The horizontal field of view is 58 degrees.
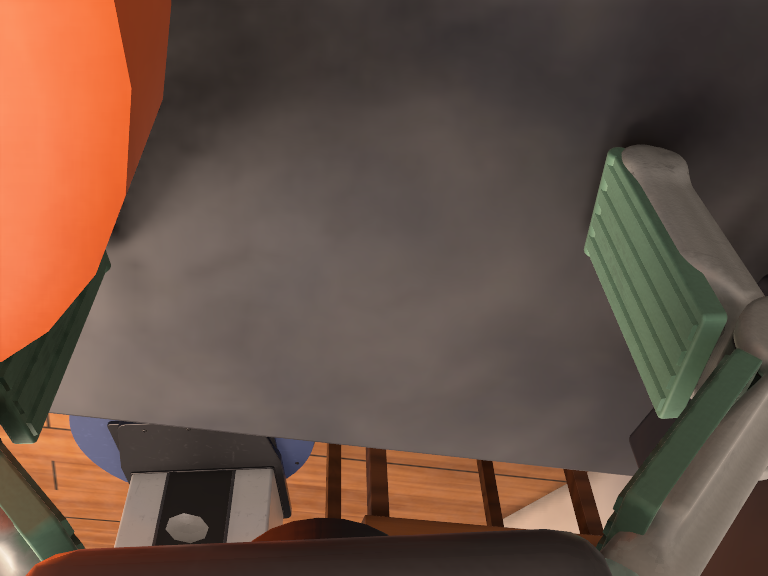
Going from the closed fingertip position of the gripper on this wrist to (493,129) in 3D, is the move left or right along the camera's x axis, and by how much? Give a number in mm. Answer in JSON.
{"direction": "right", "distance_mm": 27}

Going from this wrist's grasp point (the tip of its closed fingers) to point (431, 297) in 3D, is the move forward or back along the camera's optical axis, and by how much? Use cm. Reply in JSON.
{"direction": "forward", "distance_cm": 2.2}

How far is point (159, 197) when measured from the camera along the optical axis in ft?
0.44

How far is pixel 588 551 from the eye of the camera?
36mm

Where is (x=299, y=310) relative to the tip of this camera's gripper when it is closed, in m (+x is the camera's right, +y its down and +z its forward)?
(-0.012, 0.021, 0.023)

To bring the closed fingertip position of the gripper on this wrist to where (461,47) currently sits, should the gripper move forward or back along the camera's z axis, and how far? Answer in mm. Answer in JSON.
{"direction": "back", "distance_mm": 18}

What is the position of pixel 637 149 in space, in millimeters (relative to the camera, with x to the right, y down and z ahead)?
(45, -25, 125)

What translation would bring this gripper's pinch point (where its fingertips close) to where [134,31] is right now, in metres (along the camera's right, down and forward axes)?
(-0.013, -0.005, -0.078)

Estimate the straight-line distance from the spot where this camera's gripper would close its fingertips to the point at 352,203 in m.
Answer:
0.003

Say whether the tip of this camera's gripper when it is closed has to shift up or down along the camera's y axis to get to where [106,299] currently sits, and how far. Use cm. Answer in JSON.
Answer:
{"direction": "down", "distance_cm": 1.9}

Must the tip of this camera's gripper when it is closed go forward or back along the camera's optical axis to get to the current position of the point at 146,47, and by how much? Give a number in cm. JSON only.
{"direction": "back", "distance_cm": 7.4}

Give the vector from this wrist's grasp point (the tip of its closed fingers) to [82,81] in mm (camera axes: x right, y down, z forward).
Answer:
(-16, 0, -81)

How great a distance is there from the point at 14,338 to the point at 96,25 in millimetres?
38

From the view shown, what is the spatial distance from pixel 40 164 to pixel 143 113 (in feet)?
0.04

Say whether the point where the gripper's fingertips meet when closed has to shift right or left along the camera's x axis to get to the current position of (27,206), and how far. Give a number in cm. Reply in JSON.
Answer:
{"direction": "left", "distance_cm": 2.3}

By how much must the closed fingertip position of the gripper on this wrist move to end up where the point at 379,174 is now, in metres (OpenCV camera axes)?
(0.006, -0.006, -0.001)

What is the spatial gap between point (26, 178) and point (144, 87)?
1.3cm

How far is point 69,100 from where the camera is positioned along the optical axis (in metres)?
0.05

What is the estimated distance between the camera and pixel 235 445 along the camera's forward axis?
1263 mm

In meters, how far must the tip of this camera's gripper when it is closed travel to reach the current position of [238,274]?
0.03
